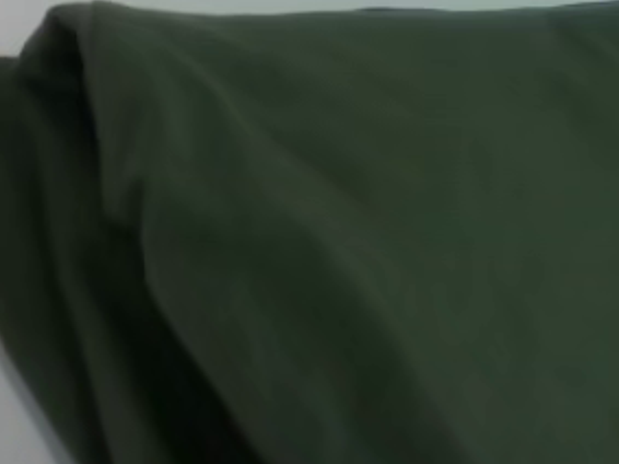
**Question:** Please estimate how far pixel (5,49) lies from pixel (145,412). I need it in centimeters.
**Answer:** The 3D distance between pixel (5,49) and pixel (145,412) comes to 10.8 cm.

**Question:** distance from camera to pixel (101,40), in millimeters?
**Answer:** Looking through the camera, pixel (101,40) is about 268 mm away.

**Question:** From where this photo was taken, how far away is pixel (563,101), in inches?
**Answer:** Pixel (563,101) appears at a camera distance of 13.7 in.

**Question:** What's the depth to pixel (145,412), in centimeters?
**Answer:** Looking through the camera, pixel (145,412) is about 24.2 cm away.

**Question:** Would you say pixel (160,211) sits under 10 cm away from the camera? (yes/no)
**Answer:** no

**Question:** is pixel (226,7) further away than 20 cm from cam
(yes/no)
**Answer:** yes

